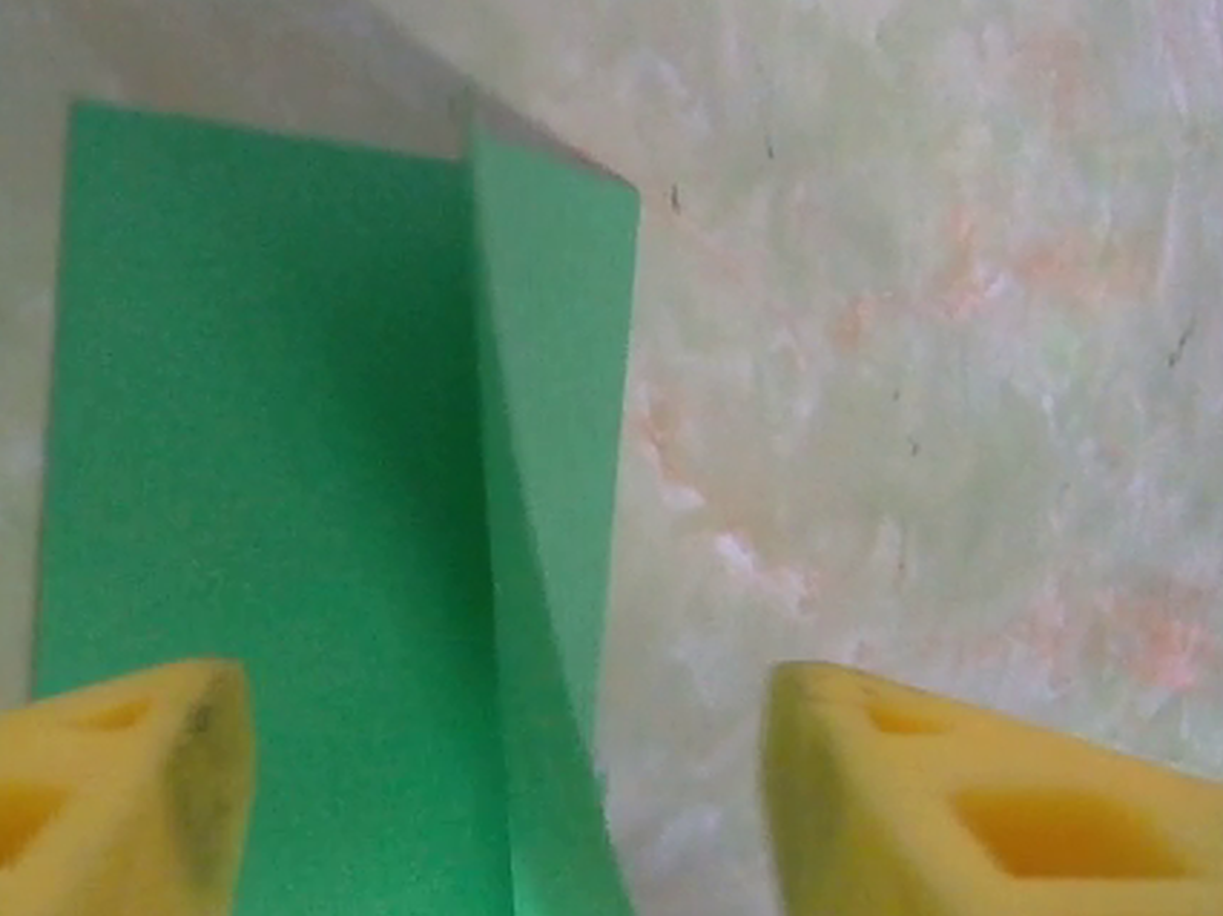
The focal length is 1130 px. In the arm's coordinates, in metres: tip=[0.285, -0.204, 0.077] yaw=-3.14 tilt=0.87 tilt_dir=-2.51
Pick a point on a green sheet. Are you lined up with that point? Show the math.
Green sheet: pixel (340, 383)
Spot straight below the gripper: (162, 516)
Offset right in the image ≈ 0.026 m
Offset up in the image ≈ 0.015 m
Image right, in the arm's axes = (cos(yaw), sin(yaw)) = (cos(-3.14), sin(-3.14)) = (-1.000, -0.002)
Image up, in the arm's axes = (-sin(yaw), cos(yaw)) = (0.002, -1.000)
Move = offset right × image right + offset up × image up = 0.026 × (-1.000, -0.002) + 0.015 × (0.002, -1.000) = (-0.026, -0.015) m
Goal = tip + move = (0.285, -0.204) + (-0.026, -0.015) = (0.259, -0.219) m
Length of the move = √((-0.026)² + (-0.015)²) = 0.030 m
Lined up (within 0.02 m)? 0.030 ≥ 0.02, so no
